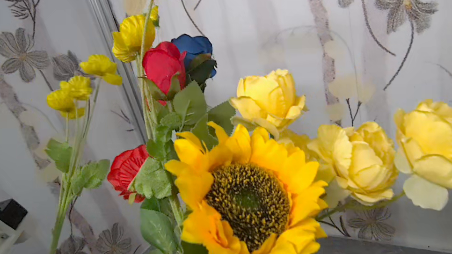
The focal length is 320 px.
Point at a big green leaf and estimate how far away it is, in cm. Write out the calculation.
Pixel: (158, 232)
Edges: (150, 210), (164, 251)
Apparent size = sqrt((164 - 150)**2 + (251 - 210)**2) = 43 px
Actual size ~ 5.1 cm
Depth = focal length * actual size / apparent size = 320 * 5.1 / 43 = 38.0 cm
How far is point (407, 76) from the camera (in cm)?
56.9
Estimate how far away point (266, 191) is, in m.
0.192
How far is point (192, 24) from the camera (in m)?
0.722
